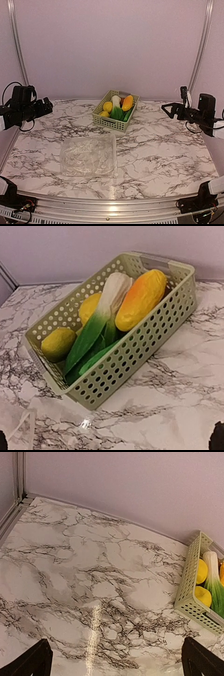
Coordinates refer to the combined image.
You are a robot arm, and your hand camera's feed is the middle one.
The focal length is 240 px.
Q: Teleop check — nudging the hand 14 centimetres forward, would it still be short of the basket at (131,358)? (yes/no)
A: Yes
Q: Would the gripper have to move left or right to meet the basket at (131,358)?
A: Right
